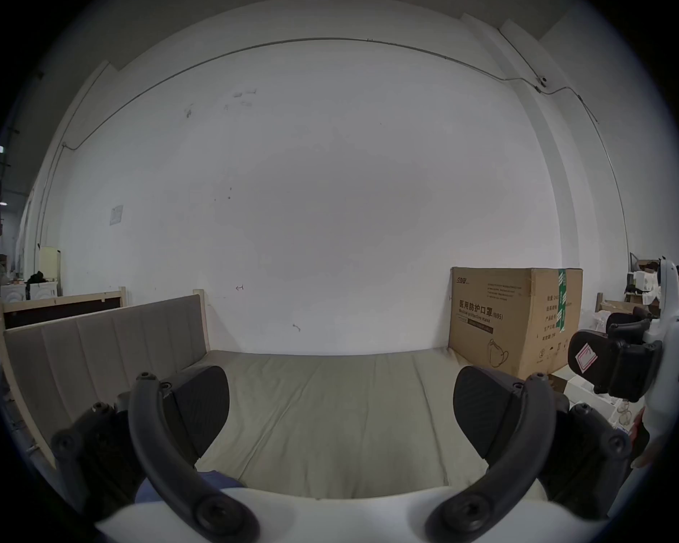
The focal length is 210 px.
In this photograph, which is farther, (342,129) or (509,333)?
(342,129)

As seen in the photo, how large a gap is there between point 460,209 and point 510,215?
19.09 inches

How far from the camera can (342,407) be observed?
0.620 m

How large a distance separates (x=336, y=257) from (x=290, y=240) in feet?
0.887

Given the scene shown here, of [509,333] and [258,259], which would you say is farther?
[258,259]

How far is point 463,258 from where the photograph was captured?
1130mm

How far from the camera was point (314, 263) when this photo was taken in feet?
3.628

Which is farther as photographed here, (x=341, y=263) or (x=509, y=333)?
(x=341, y=263)

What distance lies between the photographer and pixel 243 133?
3.561ft

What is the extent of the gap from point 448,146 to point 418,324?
119.5 centimetres

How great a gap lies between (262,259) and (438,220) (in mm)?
1048

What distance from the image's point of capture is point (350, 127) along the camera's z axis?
1093 mm

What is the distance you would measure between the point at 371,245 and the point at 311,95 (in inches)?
45.31

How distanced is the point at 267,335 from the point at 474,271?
1.187m

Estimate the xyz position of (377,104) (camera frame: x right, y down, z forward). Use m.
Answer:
(0.256, -1.143, 1.088)

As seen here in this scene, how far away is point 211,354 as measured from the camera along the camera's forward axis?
3.298 ft

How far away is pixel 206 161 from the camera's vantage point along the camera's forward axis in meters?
1.080

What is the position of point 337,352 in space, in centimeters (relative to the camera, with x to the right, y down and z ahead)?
(-1.0, 46.4, 111.2)

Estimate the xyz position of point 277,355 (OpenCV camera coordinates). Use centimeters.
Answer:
(-36.0, 48.2, 109.0)

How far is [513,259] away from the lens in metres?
1.139

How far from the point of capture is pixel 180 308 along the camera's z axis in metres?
0.848
